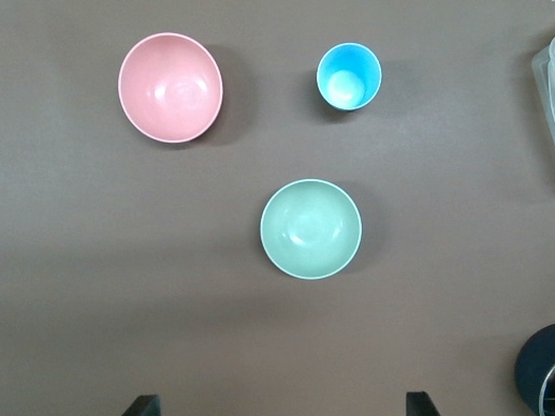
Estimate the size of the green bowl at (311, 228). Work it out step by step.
Actual span ≈ 13.9 cm
Edge pixels: (311, 179), (311, 279)
Apparent span = 279 − 179 = 100 px
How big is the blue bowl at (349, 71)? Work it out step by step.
Actual span ≈ 8.7 cm
Edge pixels: (348, 43), (348, 109)
Apparent span = 109 − 43 = 66 px
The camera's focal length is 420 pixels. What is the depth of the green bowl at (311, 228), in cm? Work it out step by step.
Distance = focal length × actual span ÷ apparent span = 420 × 13.9 ÷ 100 = 58.4 cm
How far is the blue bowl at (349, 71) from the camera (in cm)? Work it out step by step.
Distance = focal length × actual span ÷ apparent span = 420 × 8.7 ÷ 66 = 55.4 cm
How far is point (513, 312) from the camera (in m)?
0.62
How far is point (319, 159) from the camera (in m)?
0.59
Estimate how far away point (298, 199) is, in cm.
58.7
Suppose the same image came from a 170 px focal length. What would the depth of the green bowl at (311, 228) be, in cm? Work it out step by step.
Distance = focal length × actual span ÷ apparent span = 170 × 13.9 ÷ 100 = 23.6 cm
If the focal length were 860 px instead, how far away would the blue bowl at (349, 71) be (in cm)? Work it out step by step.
Distance = focal length × actual span ÷ apparent span = 860 × 8.7 ÷ 66 = 113.4 cm
